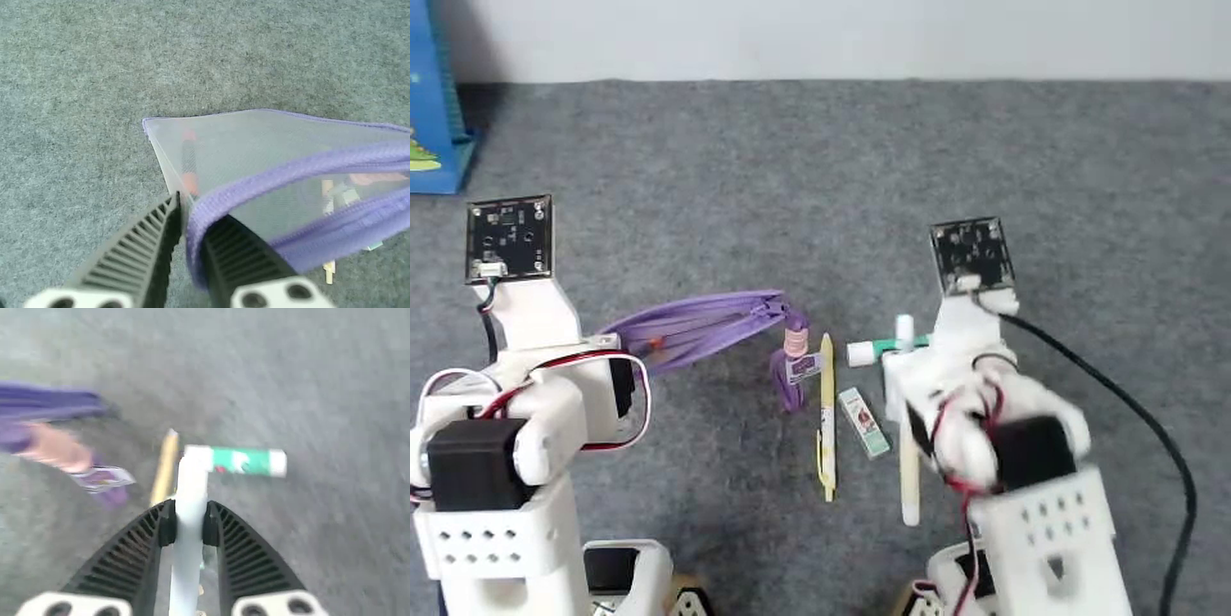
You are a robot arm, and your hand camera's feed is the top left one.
**Question:** What is the direct line distance between the spot at (15, 223) and the spot at (214, 70) in centimeters?
**Answer:** approximately 23.3 cm

**Question:** What's nearer the camera in this picture, the spot at (191, 249) or the spot at (320, 94)?
**Answer:** the spot at (191, 249)

**Question:** Please tell me the depth of the spot at (134, 294) as seen from the camera. Measure in centimeters.
**Answer:** approximately 7.6 cm

**Question:** Estimate how far the spot at (118, 99) lies from the spot at (134, 294) in the physical scene. Measure in centimeters.
**Answer:** approximately 23.1 cm

